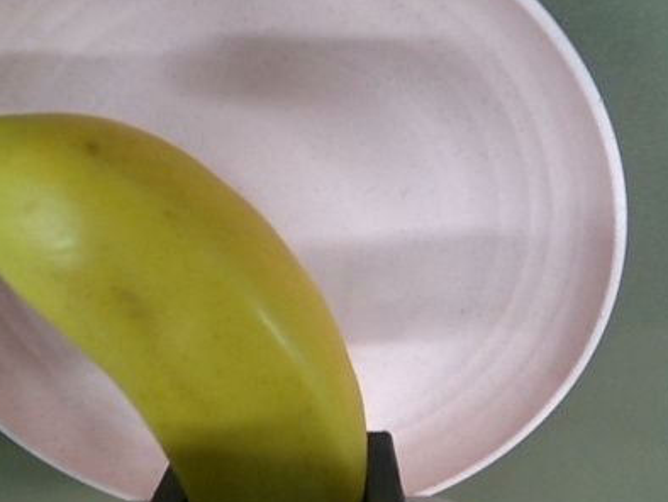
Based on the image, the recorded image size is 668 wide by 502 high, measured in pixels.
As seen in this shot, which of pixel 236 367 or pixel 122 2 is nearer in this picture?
pixel 236 367

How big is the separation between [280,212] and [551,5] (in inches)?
3.41

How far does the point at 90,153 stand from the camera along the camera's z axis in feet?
0.319

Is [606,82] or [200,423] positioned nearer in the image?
[200,423]

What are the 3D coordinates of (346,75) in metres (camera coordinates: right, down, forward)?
(0.003, -0.043, 0.161)

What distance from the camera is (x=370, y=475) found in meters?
0.138

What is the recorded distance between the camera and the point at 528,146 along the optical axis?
165 mm

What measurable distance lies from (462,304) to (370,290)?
0.027 metres

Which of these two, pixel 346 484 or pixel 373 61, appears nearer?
pixel 346 484

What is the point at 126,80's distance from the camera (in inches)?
6.37

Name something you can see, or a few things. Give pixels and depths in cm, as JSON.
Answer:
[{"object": "banana", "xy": [150, 311], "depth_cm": 9.6}, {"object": "plate", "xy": [494, 211], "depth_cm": 17.6}]

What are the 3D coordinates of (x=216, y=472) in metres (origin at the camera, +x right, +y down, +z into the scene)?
(-0.020, 0.037, 0.111)

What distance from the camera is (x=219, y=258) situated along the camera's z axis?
0.323 feet

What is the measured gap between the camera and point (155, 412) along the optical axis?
0.347 feet

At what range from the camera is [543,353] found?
0.622 ft

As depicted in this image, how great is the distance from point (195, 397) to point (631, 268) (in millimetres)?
145

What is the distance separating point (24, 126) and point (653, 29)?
0.145m

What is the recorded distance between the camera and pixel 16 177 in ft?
0.309
